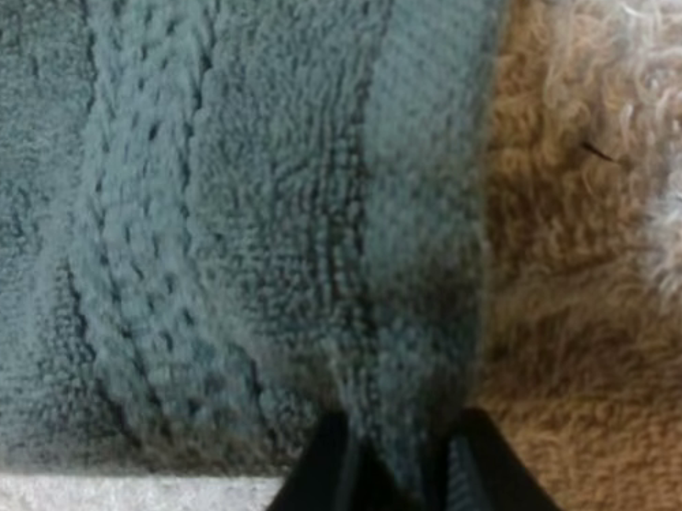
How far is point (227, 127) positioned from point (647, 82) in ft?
0.20

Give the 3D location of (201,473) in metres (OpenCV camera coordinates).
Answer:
(-0.024, 0.038, 0.143)

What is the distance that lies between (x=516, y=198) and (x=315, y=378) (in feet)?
0.13

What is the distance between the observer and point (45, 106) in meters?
0.15

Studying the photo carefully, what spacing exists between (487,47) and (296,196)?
0.114 feet

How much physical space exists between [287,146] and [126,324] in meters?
0.04

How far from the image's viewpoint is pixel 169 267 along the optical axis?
5.37 inches

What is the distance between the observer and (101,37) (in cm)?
14.2

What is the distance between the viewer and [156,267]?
0.451 feet

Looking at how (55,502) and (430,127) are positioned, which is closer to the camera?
(430,127)

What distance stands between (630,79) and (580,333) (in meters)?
0.04

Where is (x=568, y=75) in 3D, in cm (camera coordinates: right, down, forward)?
(3.2, -2.5, 11.8)

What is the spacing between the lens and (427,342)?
0.12 m

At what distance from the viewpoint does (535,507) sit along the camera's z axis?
7.6 cm

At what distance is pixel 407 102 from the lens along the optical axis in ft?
0.39

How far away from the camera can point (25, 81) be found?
0.15m

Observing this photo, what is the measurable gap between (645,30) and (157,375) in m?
0.09

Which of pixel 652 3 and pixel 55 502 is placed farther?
pixel 55 502

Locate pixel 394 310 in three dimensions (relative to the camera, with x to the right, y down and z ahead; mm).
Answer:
(8, 8, 120)

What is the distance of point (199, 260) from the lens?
0.13 m
